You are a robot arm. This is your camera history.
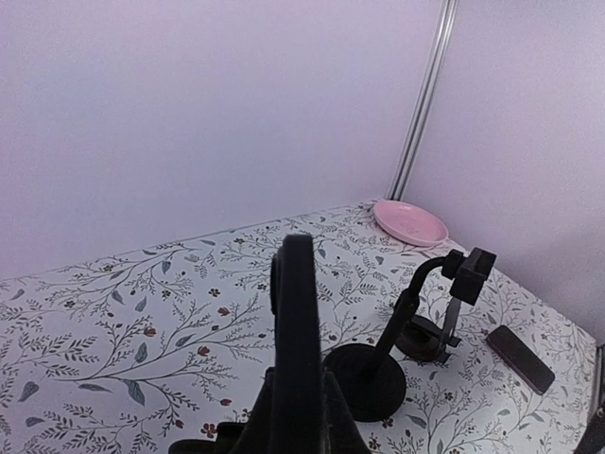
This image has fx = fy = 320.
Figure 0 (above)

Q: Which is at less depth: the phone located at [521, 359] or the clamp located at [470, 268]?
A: clamp
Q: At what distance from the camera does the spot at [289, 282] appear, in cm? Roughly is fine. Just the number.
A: 7
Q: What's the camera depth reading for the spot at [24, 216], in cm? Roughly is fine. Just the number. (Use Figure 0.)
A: 33
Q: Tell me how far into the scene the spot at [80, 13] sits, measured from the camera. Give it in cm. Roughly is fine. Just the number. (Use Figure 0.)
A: 27
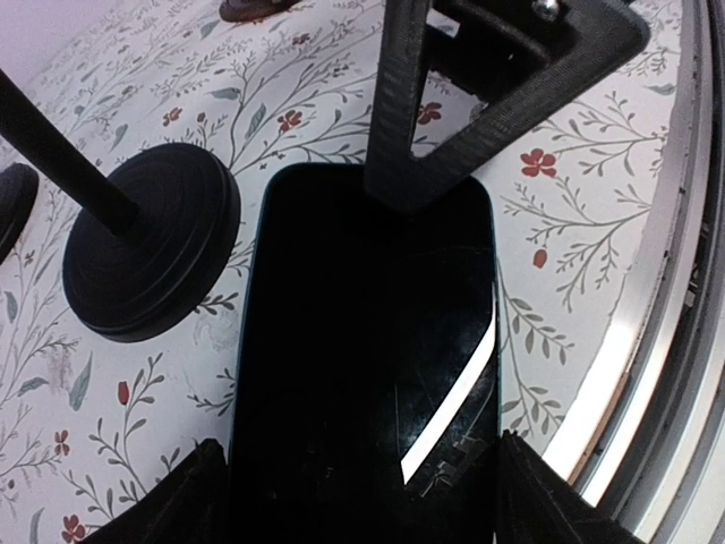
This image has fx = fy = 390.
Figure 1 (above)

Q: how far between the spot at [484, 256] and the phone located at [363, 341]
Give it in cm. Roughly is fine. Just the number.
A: 4
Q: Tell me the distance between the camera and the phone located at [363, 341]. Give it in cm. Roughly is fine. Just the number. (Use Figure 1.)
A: 10
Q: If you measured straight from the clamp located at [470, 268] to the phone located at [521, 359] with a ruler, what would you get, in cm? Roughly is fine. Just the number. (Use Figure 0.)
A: 35
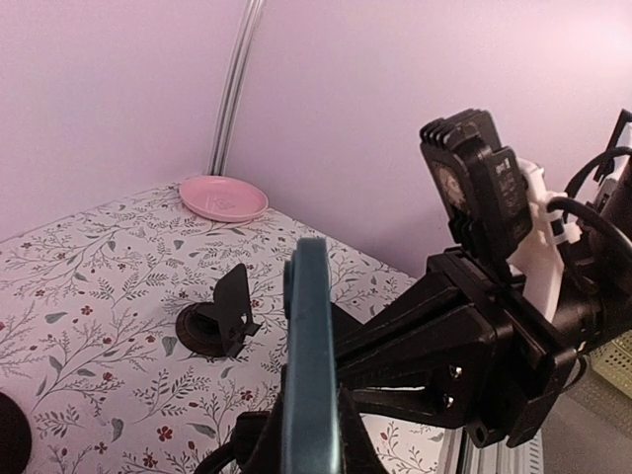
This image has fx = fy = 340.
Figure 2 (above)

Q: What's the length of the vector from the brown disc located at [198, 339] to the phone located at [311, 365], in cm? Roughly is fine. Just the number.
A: 38
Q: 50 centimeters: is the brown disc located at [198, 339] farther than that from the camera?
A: No.
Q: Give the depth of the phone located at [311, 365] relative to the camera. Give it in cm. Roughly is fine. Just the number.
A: 5
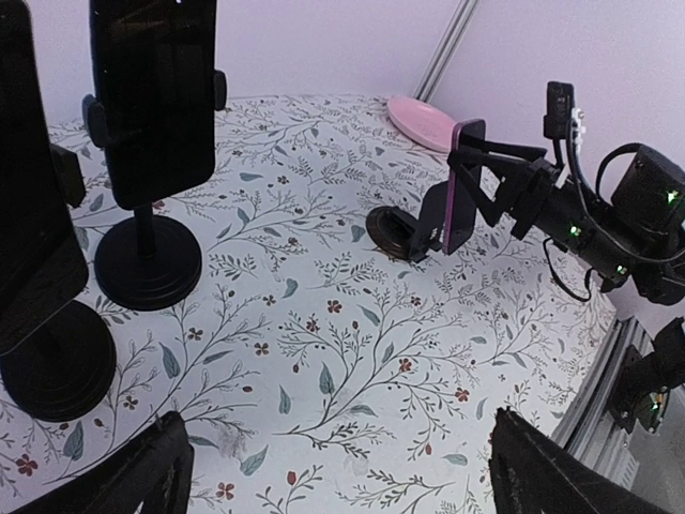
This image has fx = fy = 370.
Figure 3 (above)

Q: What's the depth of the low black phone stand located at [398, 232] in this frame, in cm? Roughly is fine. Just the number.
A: 48
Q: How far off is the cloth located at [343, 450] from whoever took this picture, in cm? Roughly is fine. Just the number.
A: 28
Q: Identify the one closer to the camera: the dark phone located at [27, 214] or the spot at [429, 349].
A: dark phone located at [27, 214]
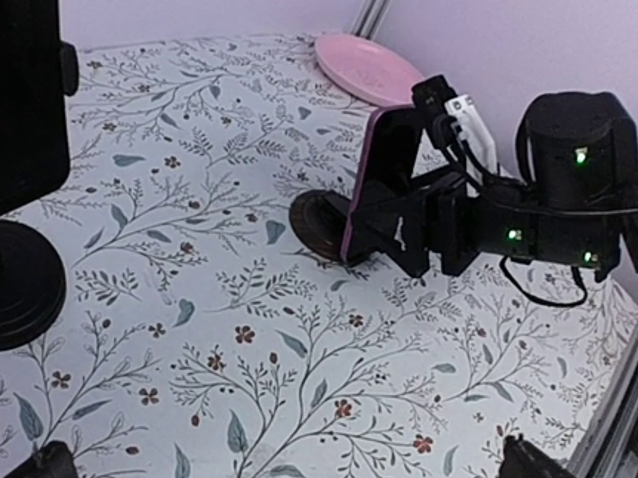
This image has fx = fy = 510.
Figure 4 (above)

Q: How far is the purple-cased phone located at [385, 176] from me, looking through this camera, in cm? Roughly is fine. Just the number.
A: 43
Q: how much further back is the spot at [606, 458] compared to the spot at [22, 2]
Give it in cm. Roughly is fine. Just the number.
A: 27
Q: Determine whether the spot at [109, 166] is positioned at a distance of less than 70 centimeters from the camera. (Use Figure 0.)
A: Yes.
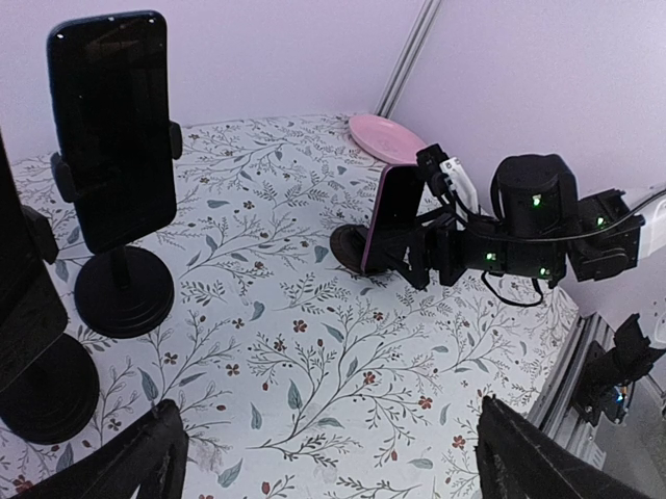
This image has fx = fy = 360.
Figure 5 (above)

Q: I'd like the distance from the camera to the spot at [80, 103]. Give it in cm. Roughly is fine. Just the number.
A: 15
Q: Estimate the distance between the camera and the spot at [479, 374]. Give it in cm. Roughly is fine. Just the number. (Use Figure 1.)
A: 10
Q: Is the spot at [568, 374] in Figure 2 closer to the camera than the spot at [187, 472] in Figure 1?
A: No.
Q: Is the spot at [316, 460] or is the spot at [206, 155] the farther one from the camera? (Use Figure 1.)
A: spot at [206, 155]
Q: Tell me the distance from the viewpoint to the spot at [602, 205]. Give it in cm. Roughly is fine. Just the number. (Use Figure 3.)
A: 27
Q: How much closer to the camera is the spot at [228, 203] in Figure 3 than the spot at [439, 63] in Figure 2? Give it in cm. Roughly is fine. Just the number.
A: 14
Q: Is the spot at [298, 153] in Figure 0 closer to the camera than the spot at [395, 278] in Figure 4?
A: No.
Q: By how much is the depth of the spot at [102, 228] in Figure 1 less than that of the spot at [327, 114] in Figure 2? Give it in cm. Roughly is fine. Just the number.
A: 53
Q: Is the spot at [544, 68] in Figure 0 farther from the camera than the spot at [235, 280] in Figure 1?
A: Yes.
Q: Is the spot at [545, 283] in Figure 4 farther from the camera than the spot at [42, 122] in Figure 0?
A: Yes.
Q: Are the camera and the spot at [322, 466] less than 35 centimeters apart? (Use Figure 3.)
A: Yes.
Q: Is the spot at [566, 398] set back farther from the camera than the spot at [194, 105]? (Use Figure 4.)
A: No.
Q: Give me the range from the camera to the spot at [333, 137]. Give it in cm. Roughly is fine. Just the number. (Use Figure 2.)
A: 71
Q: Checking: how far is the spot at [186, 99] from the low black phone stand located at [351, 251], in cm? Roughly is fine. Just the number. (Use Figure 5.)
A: 39
